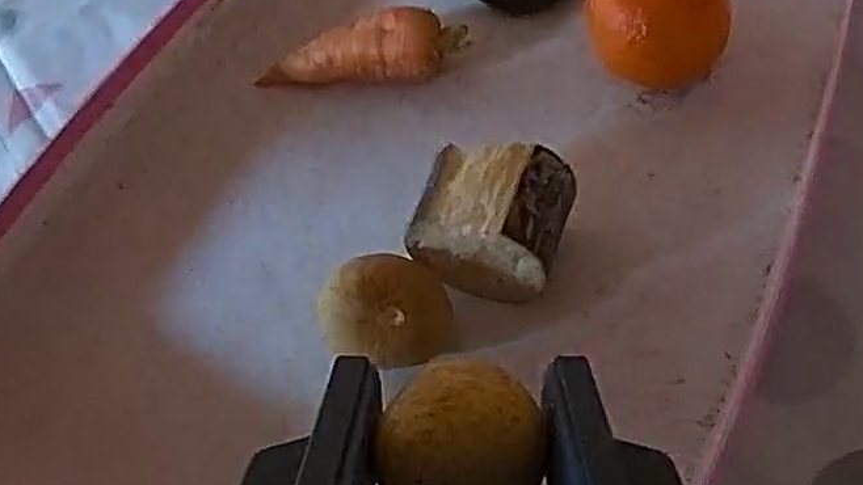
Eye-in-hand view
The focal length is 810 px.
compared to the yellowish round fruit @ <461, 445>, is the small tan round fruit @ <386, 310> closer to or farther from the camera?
farther
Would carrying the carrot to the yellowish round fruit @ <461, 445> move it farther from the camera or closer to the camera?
closer
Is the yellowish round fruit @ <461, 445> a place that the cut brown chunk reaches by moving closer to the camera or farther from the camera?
closer
